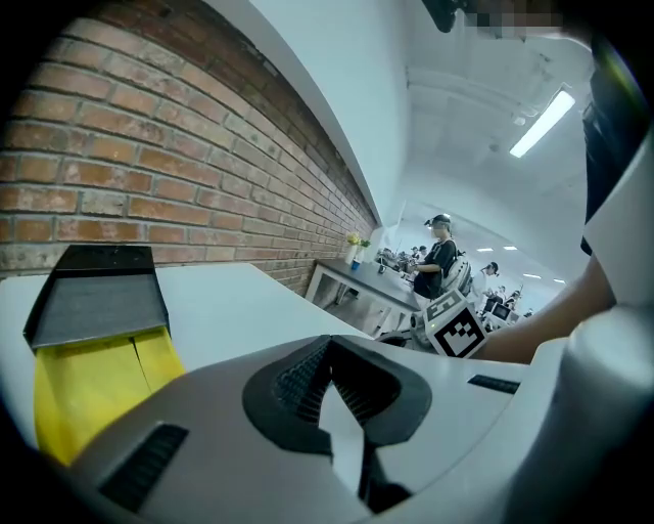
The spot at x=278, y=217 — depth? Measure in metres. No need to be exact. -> 0.65 metres
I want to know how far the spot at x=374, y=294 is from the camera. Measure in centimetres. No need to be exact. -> 97 centimetres
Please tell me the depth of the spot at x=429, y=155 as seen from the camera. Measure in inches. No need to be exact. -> 87 inches
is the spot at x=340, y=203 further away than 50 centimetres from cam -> yes
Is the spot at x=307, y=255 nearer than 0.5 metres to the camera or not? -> no
